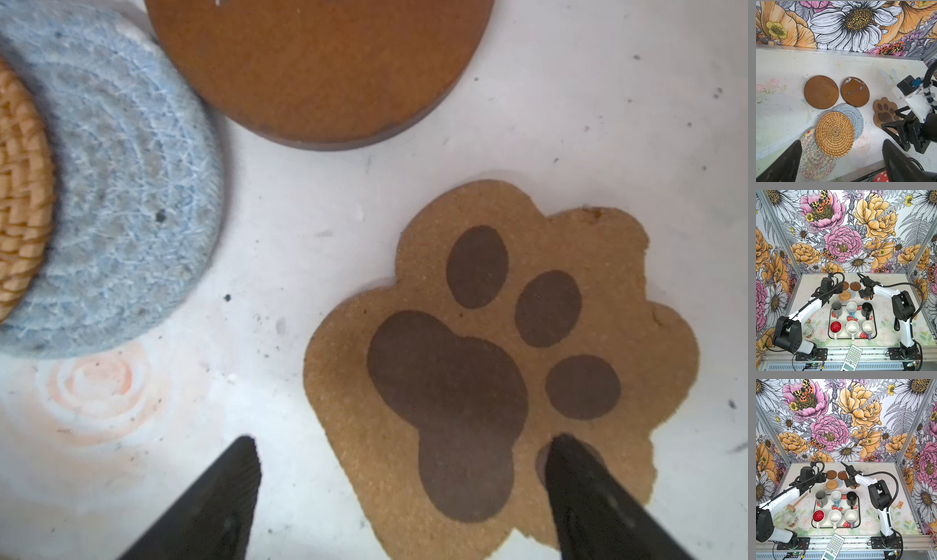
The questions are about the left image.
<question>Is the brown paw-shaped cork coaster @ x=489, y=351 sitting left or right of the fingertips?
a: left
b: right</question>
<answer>b</answer>
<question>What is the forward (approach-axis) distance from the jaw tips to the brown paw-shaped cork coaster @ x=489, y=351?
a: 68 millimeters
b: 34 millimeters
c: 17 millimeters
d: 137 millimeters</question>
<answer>b</answer>
